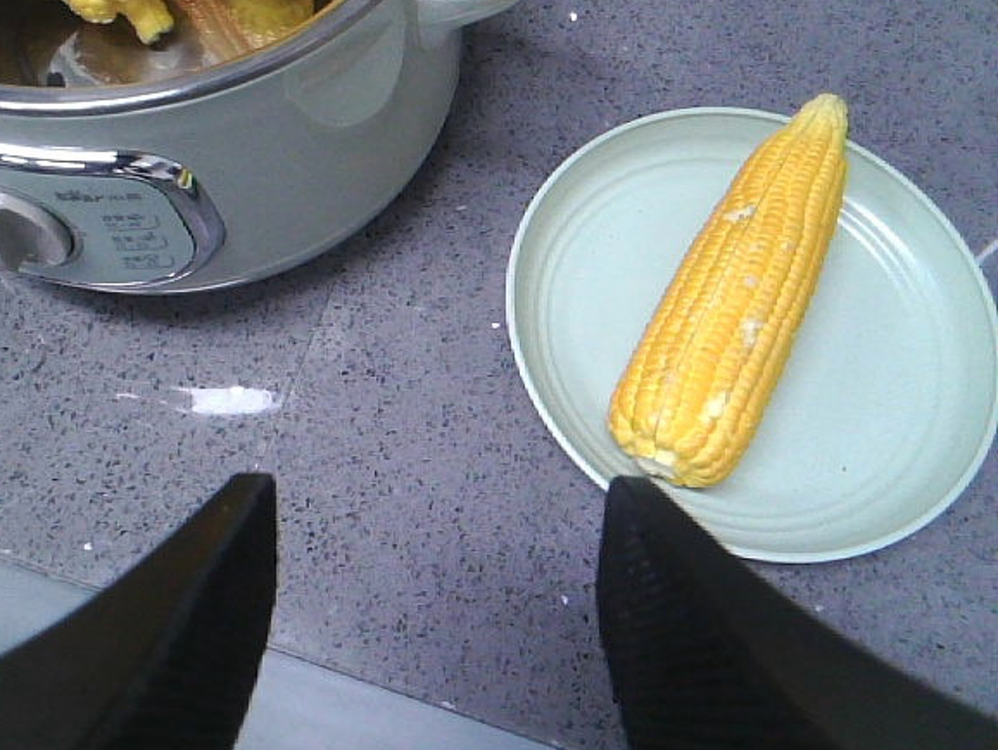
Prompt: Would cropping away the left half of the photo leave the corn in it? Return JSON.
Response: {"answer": "yes"}

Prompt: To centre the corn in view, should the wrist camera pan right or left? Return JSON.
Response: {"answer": "right"}

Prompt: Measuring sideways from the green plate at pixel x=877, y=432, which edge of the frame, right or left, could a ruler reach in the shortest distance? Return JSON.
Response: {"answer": "right"}

